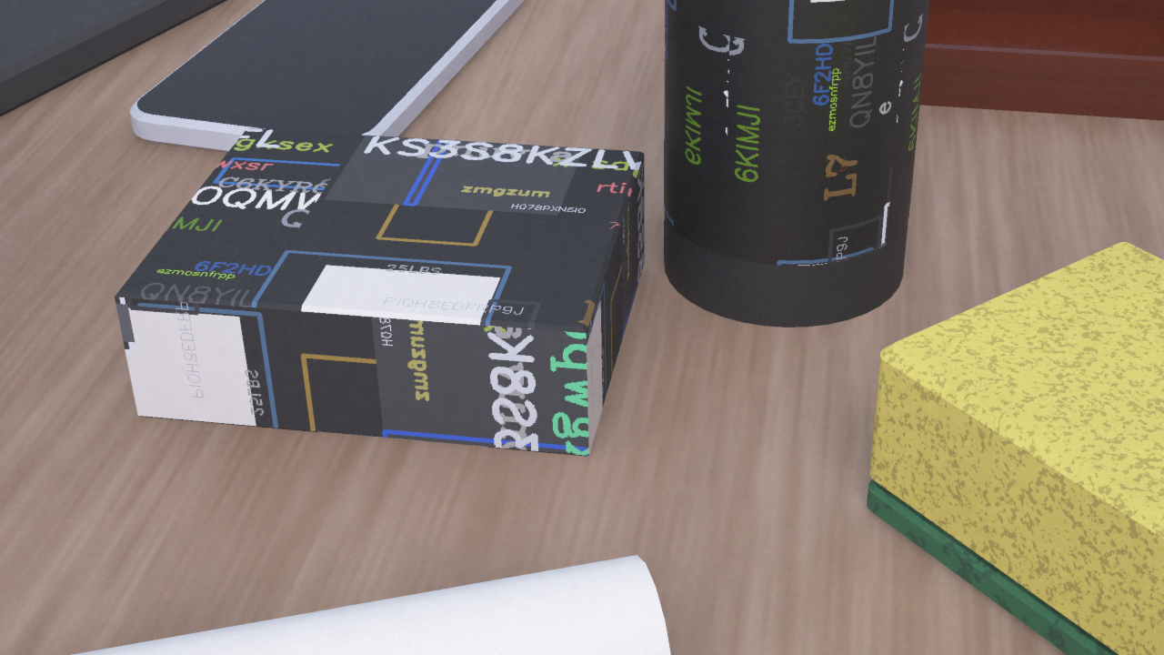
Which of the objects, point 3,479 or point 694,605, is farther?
point 3,479

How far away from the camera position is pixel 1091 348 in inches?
10.96

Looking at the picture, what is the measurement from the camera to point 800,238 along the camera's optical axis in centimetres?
34.0

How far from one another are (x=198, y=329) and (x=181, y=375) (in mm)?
12

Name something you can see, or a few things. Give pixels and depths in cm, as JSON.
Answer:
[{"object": "box", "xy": [393, 290], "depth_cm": 31.1}]

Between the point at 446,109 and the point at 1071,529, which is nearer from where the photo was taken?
the point at 1071,529

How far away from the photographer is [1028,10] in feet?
1.594

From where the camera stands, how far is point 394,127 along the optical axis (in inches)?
16.75

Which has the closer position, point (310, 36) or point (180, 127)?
point (180, 127)

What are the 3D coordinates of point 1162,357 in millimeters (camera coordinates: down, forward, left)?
(5, 276, -96)

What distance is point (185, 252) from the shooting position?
0.325 meters

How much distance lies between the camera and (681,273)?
36.0 centimetres

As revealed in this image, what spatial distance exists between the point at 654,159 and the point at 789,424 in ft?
0.380

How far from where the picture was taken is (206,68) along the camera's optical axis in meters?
0.451

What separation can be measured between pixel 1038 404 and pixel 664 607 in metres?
0.069

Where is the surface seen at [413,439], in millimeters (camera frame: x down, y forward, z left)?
(21, 319, 32)

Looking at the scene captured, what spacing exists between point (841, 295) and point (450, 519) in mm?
101

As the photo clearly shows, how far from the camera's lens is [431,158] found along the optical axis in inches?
14.05
